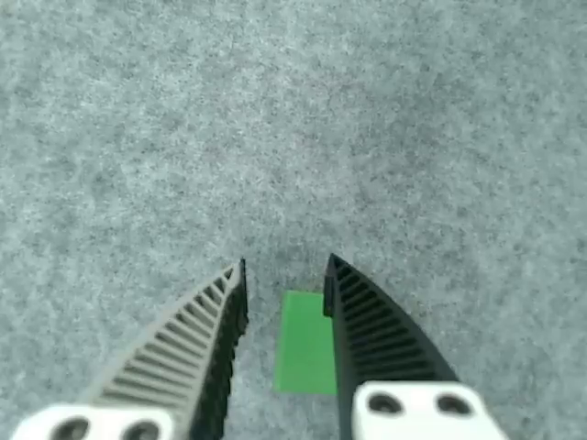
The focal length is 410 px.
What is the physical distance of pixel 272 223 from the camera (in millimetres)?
161

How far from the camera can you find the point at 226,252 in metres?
0.157

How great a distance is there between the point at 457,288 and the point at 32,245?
162 mm

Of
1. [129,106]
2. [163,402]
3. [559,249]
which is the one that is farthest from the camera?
[559,249]

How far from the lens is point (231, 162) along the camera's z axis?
161 mm

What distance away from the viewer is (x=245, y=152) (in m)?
0.163

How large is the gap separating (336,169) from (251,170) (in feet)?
0.112

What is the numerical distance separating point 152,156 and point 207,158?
0.020 meters

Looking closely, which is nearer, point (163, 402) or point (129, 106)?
point (163, 402)

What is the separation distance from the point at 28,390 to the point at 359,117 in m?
0.159

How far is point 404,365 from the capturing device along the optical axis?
0.287 feet

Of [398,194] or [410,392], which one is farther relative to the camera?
[398,194]

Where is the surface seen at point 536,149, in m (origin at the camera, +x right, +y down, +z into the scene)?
(0.107, -0.031, 0.182)

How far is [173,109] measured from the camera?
0.527 ft

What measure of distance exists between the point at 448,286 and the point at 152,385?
0.128 meters

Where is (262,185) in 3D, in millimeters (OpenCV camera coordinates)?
(-12, -14, 162)

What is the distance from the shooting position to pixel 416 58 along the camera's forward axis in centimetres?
17.7

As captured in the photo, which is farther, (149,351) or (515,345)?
(515,345)

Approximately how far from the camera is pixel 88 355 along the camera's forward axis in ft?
0.482

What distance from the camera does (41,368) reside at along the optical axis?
0.474ft

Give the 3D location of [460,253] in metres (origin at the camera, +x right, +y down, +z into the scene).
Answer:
(0.070, 0.014, 0.172)

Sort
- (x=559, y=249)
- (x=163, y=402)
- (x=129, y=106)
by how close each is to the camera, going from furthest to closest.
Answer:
(x=559, y=249)
(x=129, y=106)
(x=163, y=402)

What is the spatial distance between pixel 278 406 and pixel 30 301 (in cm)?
9.6
